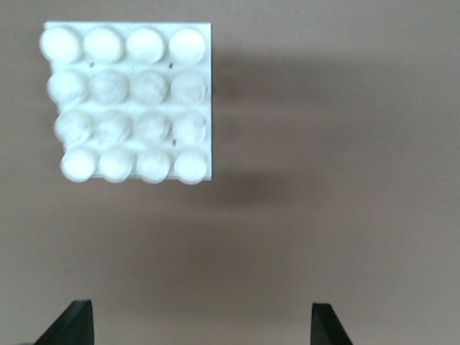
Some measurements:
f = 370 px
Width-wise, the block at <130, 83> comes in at 12.3 cm.
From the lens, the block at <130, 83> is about 29.3 cm away.
